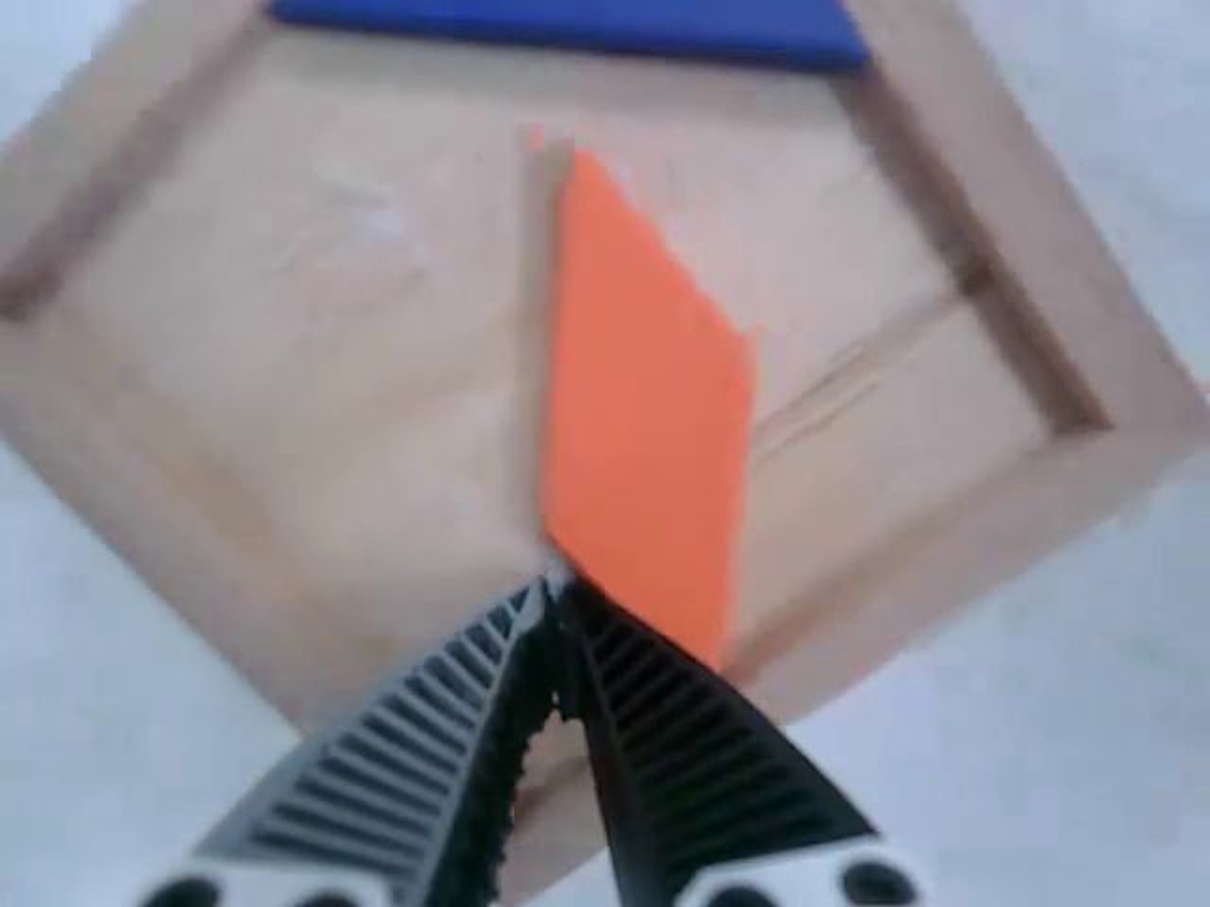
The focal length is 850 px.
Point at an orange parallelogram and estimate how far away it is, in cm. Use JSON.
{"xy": [643, 397], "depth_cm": 11.1}
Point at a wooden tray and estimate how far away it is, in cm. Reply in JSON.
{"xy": [1088, 322], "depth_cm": 10.6}
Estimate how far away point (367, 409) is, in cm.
11.4
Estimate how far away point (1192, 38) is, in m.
0.10
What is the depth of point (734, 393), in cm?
11.0
